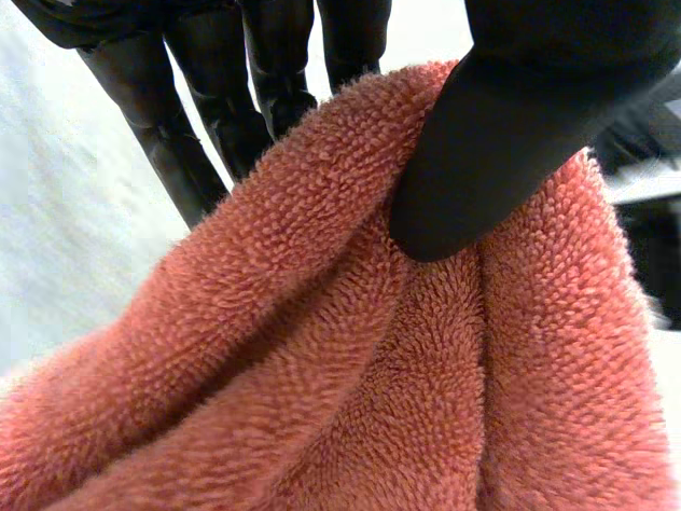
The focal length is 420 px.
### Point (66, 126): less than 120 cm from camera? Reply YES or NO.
YES

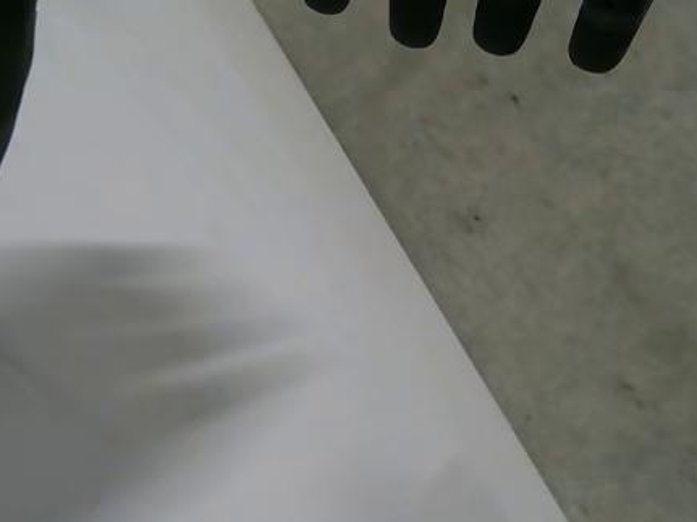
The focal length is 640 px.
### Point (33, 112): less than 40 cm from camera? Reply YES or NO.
YES

